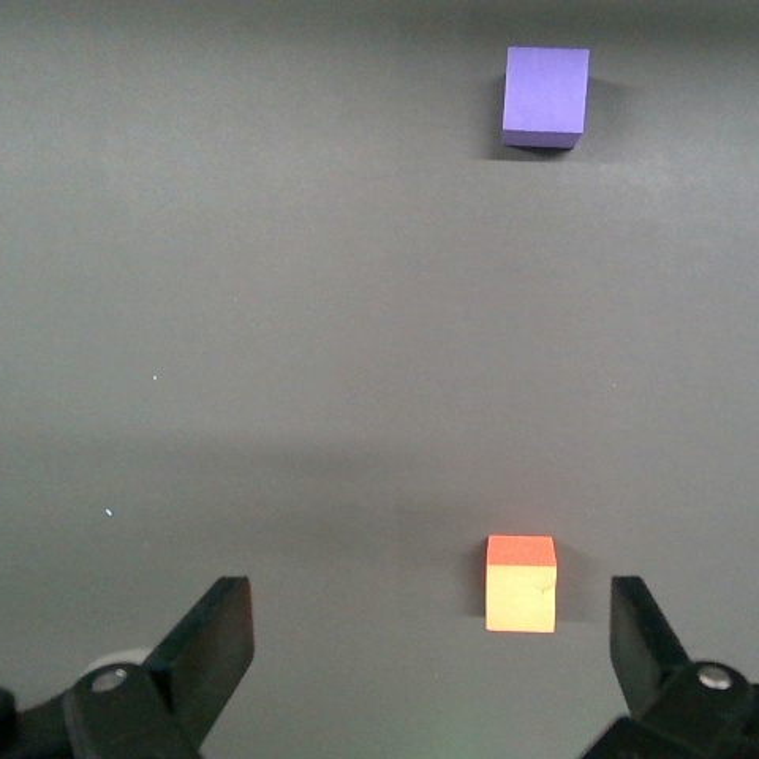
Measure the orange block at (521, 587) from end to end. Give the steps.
True size ≈ 8.2 cm
Endpoints: (521, 536), (521, 631)
Size in pixels = 631 − 536 = 95 px
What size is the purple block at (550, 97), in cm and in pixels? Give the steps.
True size ≈ 6.3 cm
Endpoints: (503, 95), (587, 100)
Size in pixels = √((587 − 503)² + (100 − 95)²) = 84 px
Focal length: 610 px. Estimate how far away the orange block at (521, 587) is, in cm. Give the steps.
Distance = focal length × true size ÷ size in pixels = 610 × 8.2 ÷ 95 = 52.7 cm
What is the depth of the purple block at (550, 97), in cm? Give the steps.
Distance = focal length × true size ÷ size in pixels = 610 × 6.3 ÷ 84 = 45.8 cm
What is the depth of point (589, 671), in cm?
59.7
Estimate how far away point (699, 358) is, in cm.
53.7
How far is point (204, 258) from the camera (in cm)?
55.6
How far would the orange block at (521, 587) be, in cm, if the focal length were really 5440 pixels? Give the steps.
Distance = focal length × true size ÷ size in pixels = 5440 × 8.2 ÷ 95 = 469.6 cm
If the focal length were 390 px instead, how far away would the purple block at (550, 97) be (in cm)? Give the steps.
Distance = focal length × true size ÷ size in pixels = 390 × 6.3 ÷ 84 = 29.2 cm
